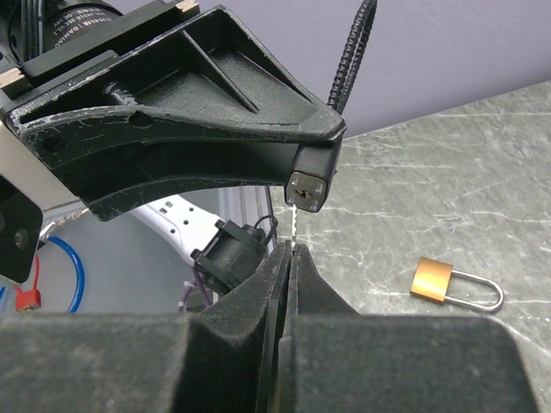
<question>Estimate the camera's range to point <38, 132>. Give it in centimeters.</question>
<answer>~14.1 centimeters</answer>
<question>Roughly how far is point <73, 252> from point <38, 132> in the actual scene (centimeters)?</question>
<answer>~64.1 centimeters</answer>
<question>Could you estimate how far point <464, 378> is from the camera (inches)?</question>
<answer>~1.1 inches</answer>
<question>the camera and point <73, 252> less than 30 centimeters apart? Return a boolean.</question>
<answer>False</answer>
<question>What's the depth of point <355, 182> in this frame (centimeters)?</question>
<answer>~64.4 centimeters</answer>
